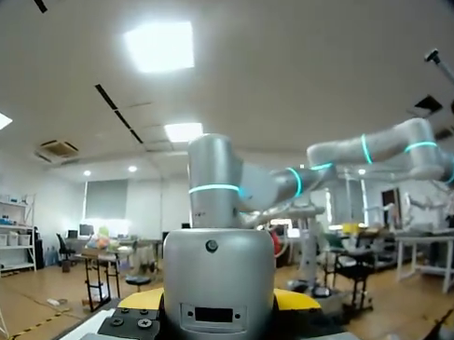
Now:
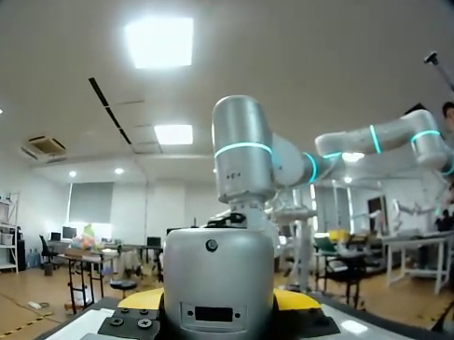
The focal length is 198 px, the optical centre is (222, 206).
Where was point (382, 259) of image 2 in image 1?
[394, 253]
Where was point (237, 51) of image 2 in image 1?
[239, 50]
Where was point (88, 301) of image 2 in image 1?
[104, 296]
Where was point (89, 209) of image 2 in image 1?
[104, 205]
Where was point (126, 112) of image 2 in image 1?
[135, 113]
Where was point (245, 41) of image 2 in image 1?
[246, 40]
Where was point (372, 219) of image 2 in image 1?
[385, 212]
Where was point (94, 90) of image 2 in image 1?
[101, 95]
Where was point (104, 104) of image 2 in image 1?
[113, 108]
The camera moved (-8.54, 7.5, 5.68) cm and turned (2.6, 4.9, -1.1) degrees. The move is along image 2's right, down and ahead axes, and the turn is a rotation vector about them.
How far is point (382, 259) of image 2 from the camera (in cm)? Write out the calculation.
Same point in image 1: (394, 253)
Lens distortion: too large to triangulate
Depth by eye ≈ 339.9 cm
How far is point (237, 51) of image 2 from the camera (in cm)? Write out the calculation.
Same point in image 1: (239, 50)
Lens distortion: too large to triangulate
Depth by eye ≈ 151.8 cm
